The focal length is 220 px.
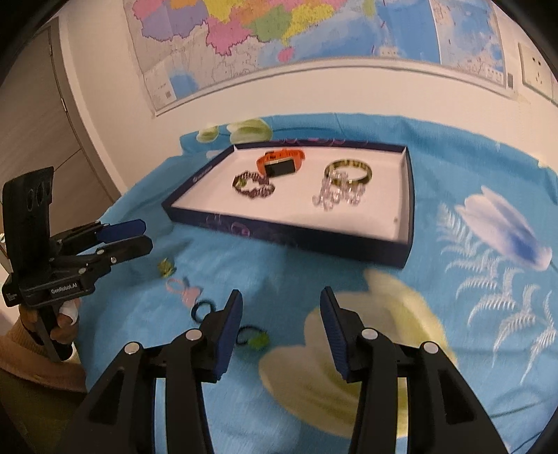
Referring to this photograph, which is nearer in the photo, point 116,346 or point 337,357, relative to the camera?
point 337,357

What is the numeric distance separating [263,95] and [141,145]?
2.120ft

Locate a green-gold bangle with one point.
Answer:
(349,171)

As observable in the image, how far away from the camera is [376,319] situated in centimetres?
13.1

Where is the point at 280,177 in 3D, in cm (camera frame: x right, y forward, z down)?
(0.0, 28.8, -8.9)

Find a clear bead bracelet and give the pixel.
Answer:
[337,196]

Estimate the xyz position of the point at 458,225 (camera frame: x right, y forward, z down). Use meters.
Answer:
(0.182, 0.163, -0.017)

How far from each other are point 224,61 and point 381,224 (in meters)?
0.461

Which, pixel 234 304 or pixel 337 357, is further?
pixel 234 304

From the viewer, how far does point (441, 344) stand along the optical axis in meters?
0.102

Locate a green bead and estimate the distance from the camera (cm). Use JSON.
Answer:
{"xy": [255, 341], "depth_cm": 13.5}

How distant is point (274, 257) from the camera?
0.194 m

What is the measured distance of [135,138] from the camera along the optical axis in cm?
67.9

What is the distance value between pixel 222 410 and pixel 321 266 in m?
0.137

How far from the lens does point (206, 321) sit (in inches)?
3.52

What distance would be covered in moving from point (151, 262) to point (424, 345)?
273mm

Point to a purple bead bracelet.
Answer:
[253,187]

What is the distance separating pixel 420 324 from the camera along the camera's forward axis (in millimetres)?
117

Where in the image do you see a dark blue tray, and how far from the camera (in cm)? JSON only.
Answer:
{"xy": [289, 234], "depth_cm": 18.2}

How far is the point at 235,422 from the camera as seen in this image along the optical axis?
101 mm

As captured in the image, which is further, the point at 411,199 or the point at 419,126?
the point at 419,126

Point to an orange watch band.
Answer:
[281,164]

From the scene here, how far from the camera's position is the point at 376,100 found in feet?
0.943
